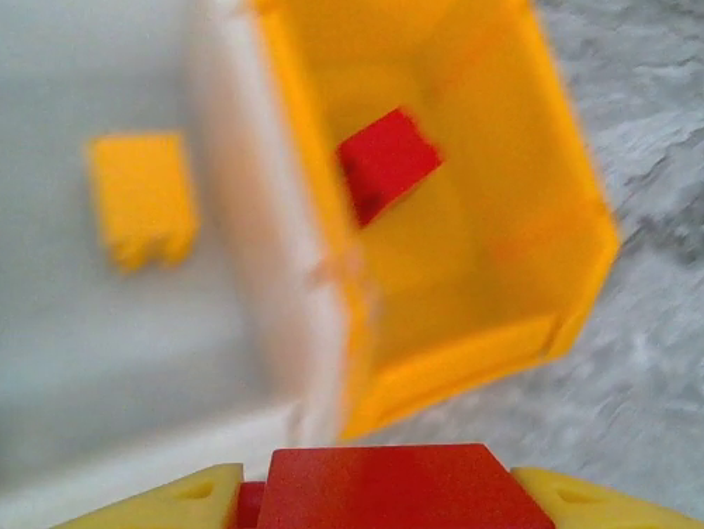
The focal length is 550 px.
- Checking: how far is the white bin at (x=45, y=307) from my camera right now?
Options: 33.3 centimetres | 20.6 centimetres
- 20.6 centimetres
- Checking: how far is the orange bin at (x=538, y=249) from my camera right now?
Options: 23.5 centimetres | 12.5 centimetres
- 23.5 centimetres
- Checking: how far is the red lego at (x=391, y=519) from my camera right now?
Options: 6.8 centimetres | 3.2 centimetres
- 6.8 centimetres
